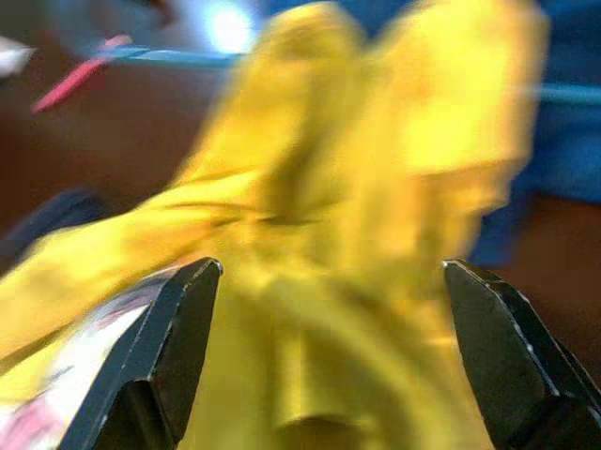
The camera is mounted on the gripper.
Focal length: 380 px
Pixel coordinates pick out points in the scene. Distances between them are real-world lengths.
range the point at (148,362) to the point at (428,252): 94 mm
the point at (284,164) z distance from camera: 167 mm
the point at (203,236) depth: 167 mm
